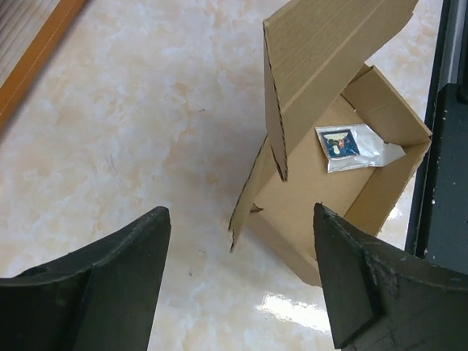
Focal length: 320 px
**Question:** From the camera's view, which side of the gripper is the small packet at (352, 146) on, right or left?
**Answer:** Right.

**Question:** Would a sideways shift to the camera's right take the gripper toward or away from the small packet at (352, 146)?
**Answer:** Toward.

